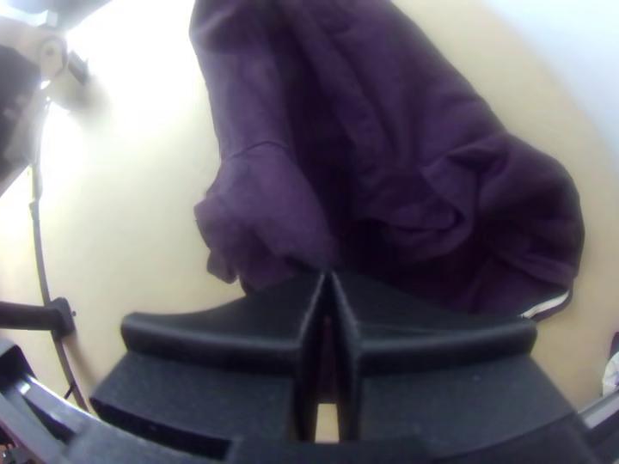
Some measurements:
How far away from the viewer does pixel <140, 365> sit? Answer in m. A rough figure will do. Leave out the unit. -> 0.04
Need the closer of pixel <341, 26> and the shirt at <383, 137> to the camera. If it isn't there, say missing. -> shirt at <383, 137>
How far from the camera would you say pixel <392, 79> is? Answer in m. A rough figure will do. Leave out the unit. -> 0.23
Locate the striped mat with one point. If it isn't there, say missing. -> missing
